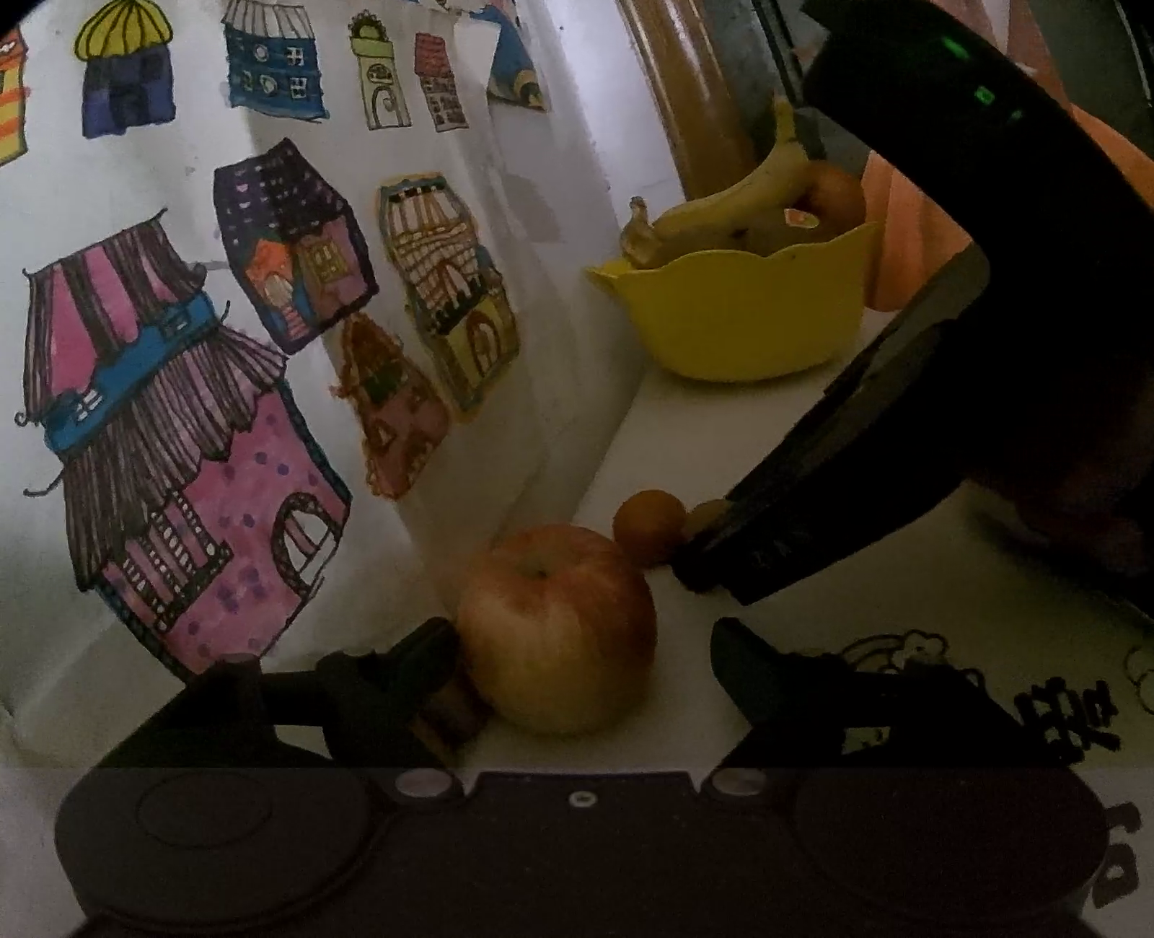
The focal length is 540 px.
Carrying the apple to the yellow bowl located at <736, 324> means a horizontal move to the right in the frame.
Vertical direction in the photo, the yellow bowl located at <736, 324> to the apple: down.
the depth move for the apple to reach the banana, relative to the camera, is farther
Pushing the apple to the yellow bowl located at <736, 324> moves it, in depth from the camera, farther
